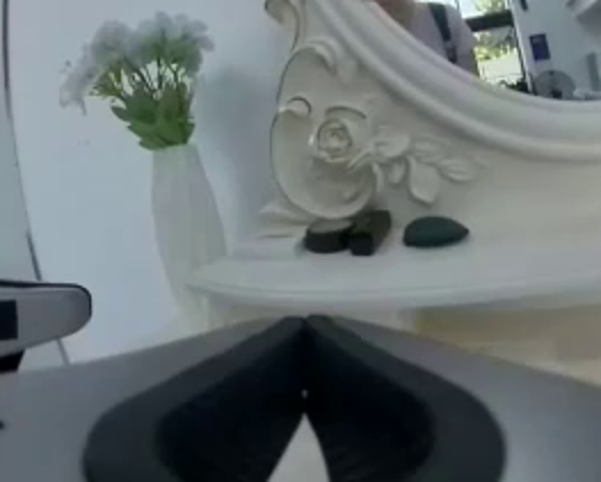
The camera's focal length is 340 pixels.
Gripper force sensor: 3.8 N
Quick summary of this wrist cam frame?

A gripper faces a white vanity-like surface with an ornate carved mirror frame, a few small dark objects and a vase of white flowers.

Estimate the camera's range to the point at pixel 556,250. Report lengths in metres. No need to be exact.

about 0.21 meters

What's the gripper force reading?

The gripper force sensor reads 3.8 N.

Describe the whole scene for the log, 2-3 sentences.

The open gripper jaws are at the bottom of the frame, pointing at a white ledge with a curved front edge. Three small dark items sit on the ledge below a mirror with a carved white floral frame, and a white vase of white flowers is to the left. The mirror shows part of a person and a bright window.

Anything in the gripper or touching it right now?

No, it looks empty.

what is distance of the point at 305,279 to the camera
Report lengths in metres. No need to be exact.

about 0.26 meters

